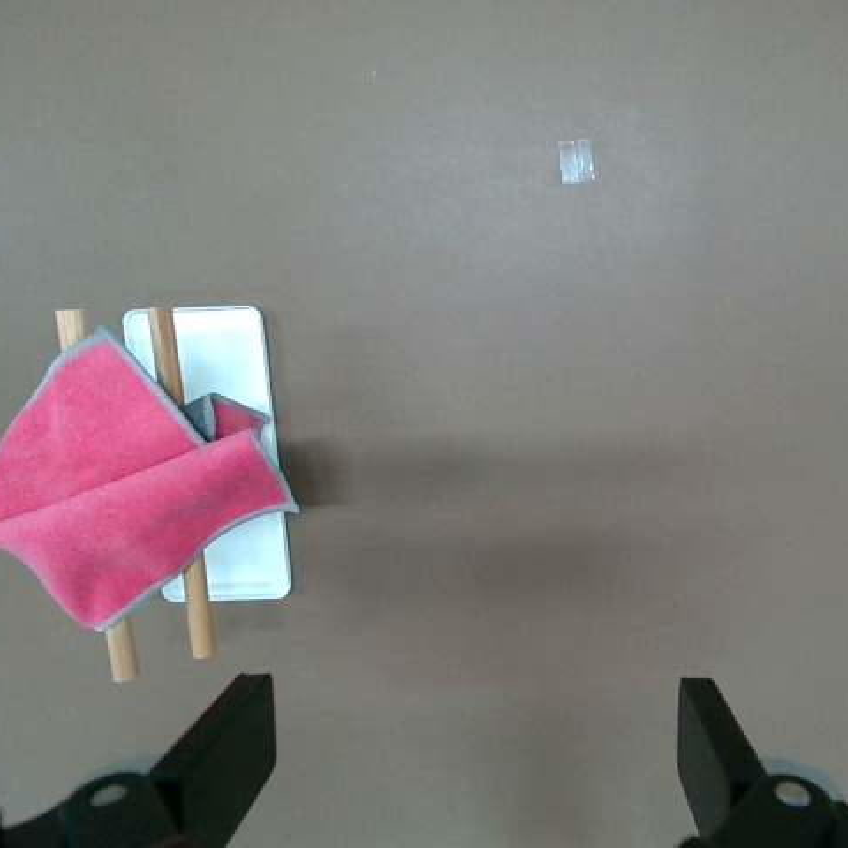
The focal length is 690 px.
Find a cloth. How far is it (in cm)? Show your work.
Location: (103, 490)
Edges: (50, 592), (202, 400)
Span in the image = √((202 − 50)² + (592 − 400)²) = 245 px
Real span ≈ 14.9 cm
Depth = focal length × real span ÷ span in the image = 690 × 14.9 ÷ 245 = 42.0 cm
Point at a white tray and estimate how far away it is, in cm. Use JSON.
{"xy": [221, 340], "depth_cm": 53.2}
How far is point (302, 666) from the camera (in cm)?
59.0
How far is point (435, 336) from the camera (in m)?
0.54
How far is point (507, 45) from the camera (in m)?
0.50
